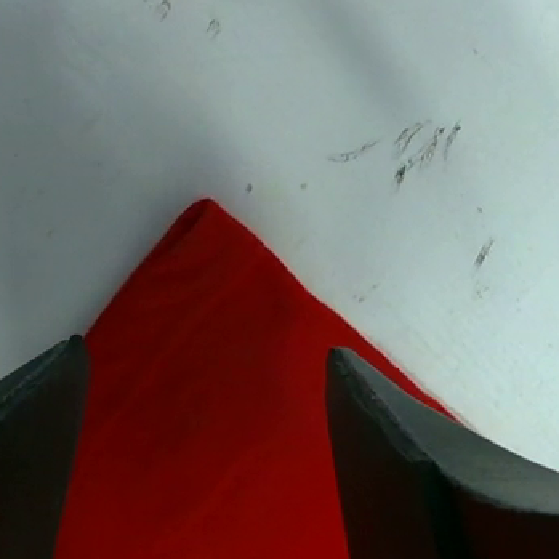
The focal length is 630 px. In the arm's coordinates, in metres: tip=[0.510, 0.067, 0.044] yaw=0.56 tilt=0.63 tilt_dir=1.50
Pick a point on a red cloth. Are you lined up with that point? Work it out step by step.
Red cloth: pixel (202, 551)
Going straight down, the gripper lands at: (169, 311)
Error right in the picture ≈ 0.009 m
Error up in the picture ≈ -0.094 m
Picture right, in the arm's axes = (cos(yaw), sin(yaw)) = (cos(0.56), sin(0.56)) = (0.847, 0.531)
Picture up, in the arm's axes = (-sin(yaw), cos(yaw)) = (-0.531, 0.847)
Move = error right * picture right + error up * picture up = 0.009 * (0.847, 0.531) + (-0.094) * (-0.531, 0.847) = (0.058, -0.075) m
Goal = tip + move = (0.510, 0.067) + (0.058, -0.075) = (0.568, -0.008) m
Length of the move = sqrt(0.058^2 + (-0.075)^2) = 0.095 m
Lined up (within 0.02 m)? 0.095 >= 0.02, so no
